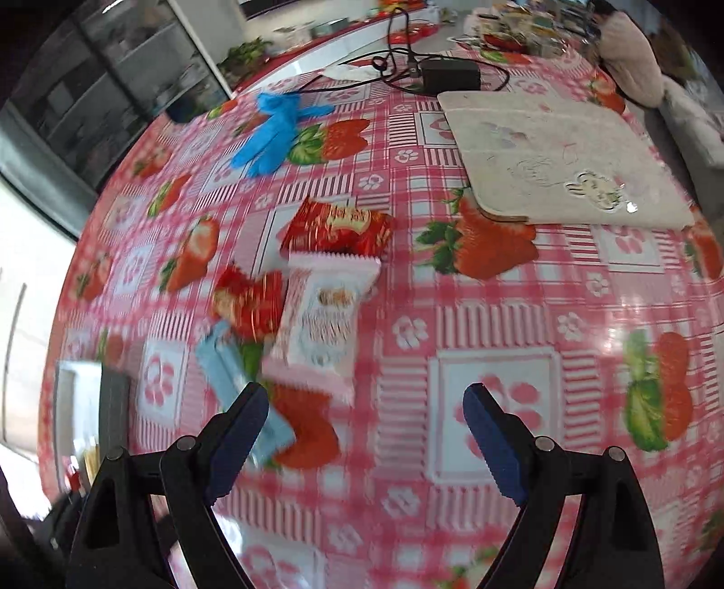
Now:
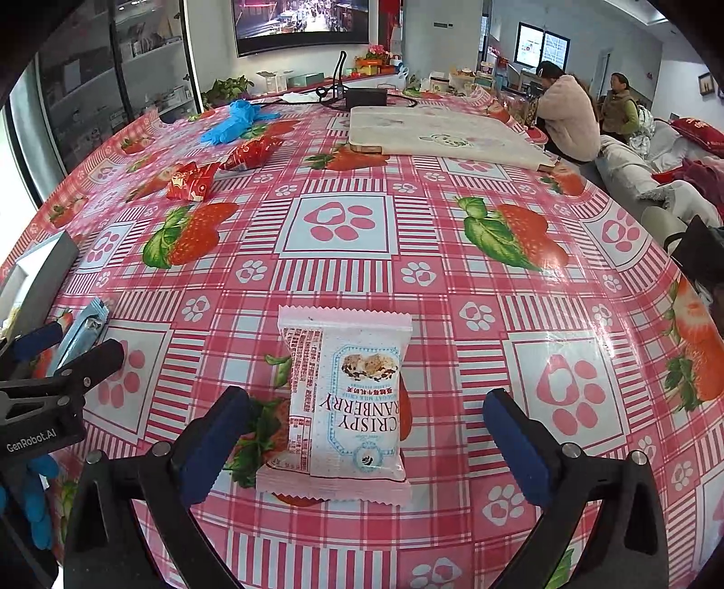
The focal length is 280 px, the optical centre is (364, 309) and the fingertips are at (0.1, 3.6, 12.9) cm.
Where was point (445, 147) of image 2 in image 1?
[600, 211]
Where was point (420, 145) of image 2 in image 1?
[572, 207]
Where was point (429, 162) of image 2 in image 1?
[584, 241]
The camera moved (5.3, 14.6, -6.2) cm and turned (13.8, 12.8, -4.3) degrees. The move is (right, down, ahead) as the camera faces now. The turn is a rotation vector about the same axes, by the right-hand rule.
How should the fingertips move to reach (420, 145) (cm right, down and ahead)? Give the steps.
In image 1: (572, 207)
Lens distortion: too large to triangulate
Estimated depth ≈ 24.3 cm
Right of the camera ≈ 5.6 cm
Down from the camera ≈ -16.6 cm
From the fingertips = (right, down, depth) - fingertips = (5.6, -16.6, 24.3) - (0.1, 3.6, 12.9) = (5.5, -20.2, 11.4) cm
Between the fingers? no
